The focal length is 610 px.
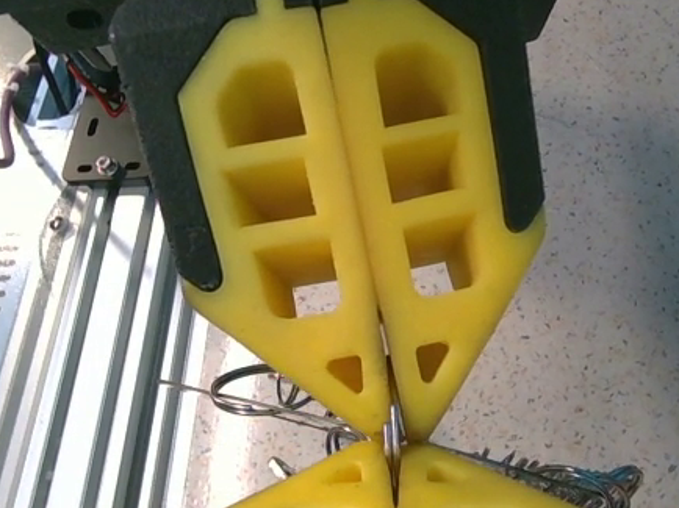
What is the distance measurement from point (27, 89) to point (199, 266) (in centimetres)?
47.6

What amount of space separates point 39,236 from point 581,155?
0.36 meters

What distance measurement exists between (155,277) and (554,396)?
251mm

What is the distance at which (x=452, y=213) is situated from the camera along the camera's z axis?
84 millimetres

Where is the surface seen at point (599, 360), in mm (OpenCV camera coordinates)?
(142, 58, 322)

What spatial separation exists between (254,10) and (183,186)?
2.5 centimetres

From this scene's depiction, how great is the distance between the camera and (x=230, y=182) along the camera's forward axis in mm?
84

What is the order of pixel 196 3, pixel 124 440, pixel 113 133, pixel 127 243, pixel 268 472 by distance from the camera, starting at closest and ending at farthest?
pixel 196 3 → pixel 268 472 → pixel 124 440 → pixel 127 243 → pixel 113 133

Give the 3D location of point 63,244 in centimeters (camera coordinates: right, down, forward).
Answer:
(-18.2, -0.6, 41.9)

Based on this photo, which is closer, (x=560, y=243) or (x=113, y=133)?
(x=560, y=243)

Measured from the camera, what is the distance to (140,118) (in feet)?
0.27

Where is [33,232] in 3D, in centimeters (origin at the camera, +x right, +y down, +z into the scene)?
(-20.5, -1.5, 42.8)

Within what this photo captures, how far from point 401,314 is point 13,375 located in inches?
14.43

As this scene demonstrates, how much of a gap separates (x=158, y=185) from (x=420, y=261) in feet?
0.13

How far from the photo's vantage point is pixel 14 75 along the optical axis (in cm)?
49.0

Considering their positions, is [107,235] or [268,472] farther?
[107,235]

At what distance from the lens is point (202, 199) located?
3.30 inches

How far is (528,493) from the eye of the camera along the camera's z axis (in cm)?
7.2

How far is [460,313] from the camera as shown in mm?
87

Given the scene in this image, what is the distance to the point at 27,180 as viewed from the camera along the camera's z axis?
0.45 metres

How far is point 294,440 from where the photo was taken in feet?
1.10

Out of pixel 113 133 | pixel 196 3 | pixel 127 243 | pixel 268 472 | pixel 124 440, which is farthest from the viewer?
pixel 113 133
